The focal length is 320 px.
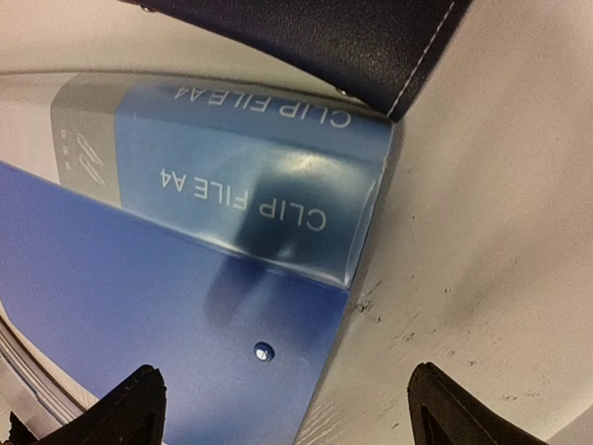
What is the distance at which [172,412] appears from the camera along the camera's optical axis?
168mm

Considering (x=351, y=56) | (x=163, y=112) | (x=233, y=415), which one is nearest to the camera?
(x=351, y=56)

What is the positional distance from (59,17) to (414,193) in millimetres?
176

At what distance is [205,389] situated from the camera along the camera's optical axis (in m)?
0.146

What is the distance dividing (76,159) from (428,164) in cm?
12.9

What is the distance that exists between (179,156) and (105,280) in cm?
9.2

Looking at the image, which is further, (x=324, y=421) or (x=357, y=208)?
(x=324, y=421)

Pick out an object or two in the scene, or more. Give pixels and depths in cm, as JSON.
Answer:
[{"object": "dark case", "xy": [324, 38], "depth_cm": 6.5}]

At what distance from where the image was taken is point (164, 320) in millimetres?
135

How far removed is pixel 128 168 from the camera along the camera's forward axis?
0.100 m

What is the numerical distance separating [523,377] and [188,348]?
0.483 ft

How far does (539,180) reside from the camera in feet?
0.243

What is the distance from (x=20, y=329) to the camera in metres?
0.233

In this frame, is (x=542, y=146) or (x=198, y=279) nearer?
(x=542, y=146)

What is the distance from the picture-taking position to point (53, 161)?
4.50 inches

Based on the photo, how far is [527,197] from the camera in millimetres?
77

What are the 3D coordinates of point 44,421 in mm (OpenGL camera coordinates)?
(-372, -301, -319)

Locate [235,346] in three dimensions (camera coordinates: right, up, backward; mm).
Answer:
(-23, -51, -126)
